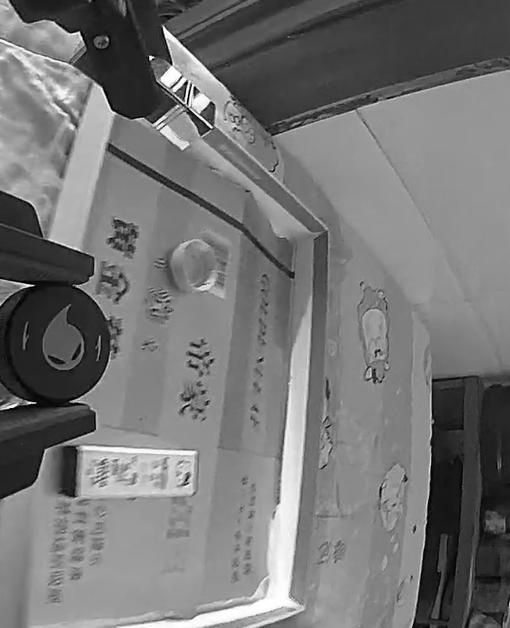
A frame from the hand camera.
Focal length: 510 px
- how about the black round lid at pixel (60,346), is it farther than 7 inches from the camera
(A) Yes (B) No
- (B) No
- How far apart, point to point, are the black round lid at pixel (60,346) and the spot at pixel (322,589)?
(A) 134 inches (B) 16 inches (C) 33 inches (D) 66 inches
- (B) 16 inches
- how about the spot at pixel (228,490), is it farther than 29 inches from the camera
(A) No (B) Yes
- (A) No
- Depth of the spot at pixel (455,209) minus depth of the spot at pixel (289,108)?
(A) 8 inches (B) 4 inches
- (B) 4 inches
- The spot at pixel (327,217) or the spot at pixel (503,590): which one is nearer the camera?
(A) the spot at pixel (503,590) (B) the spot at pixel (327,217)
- (B) the spot at pixel (327,217)
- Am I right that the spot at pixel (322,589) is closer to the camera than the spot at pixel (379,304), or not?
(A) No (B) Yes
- (B) Yes
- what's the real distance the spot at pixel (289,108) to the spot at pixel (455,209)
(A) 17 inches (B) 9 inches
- (B) 9 inches
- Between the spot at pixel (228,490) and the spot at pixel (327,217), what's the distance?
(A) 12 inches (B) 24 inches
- (A) 12 inches
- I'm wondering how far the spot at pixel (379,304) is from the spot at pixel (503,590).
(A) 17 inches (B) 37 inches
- (B) 37 inches
